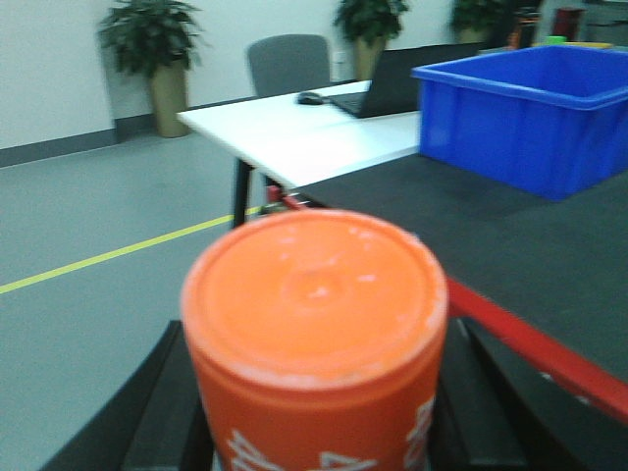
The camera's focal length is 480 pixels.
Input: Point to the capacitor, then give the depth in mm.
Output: I don't see a capacitor.
Input: Find an orange bottle. Give the pixel, then the depth in mm.
Output: x=314, y=334, 80 millimeters
Input: How far does the blue bin at pixel x=530, y=117 lie from the point of view of this shot in mm? Tell me briefly.
Output: Around 846 millimeters.
Input: closer to camera: point x=224, y=417 or point x=20, y=300? Answer in a sentence.
Output: It's point x=224, y=417.
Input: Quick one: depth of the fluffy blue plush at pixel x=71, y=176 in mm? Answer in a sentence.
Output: I can't spot any fluffy blue plush.
